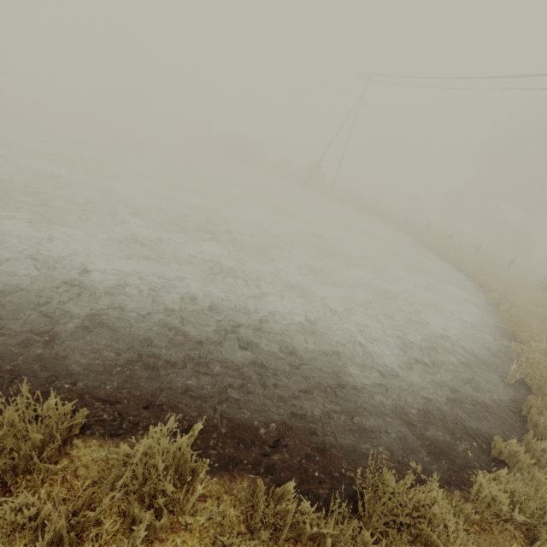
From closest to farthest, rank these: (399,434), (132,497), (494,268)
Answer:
(132,497) → (399,434) → (494,268)

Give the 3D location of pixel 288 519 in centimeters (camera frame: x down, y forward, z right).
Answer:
(201, 224, 12)

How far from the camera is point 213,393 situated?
344 cm

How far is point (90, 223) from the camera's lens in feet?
22.8

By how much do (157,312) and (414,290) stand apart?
30.3ft

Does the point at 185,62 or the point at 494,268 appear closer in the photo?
the point at 494,268

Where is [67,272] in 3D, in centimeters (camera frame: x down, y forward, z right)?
(-2, 483, -363)

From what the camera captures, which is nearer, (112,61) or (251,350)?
(251,350)

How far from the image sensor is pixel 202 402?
10.7 feet

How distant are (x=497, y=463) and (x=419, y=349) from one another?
101 inches

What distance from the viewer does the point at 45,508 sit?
181 centimetres

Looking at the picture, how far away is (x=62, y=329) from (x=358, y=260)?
1052 centimetres

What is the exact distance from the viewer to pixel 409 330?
23.0 feet

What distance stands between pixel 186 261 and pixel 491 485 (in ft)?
20.9

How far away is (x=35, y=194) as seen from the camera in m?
7.56

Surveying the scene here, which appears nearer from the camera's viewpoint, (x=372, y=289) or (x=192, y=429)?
(x=192, y=429)

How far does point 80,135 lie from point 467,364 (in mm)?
25361

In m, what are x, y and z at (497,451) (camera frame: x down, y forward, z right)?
(2.55, 3.91, 3.20)

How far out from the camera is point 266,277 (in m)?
7.29

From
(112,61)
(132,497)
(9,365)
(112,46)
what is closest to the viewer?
(132,497)

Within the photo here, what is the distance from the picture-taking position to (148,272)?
18.6ft
